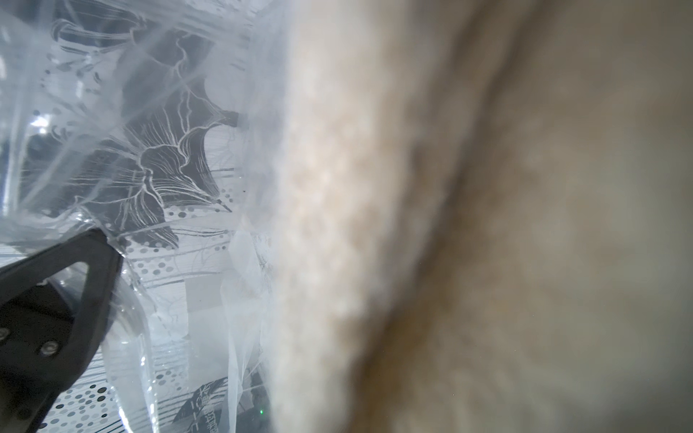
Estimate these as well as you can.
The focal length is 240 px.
Range to the spot at pixel [126, 227] (metres)? Roughly is fine. Digits only. 0.57
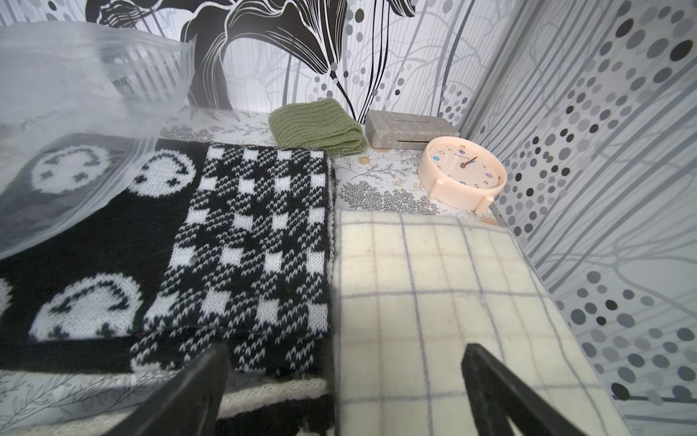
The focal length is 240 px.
Range to the spot at pixel [323, 86] (metres)? Roughly is fine. Digits only. 0.45
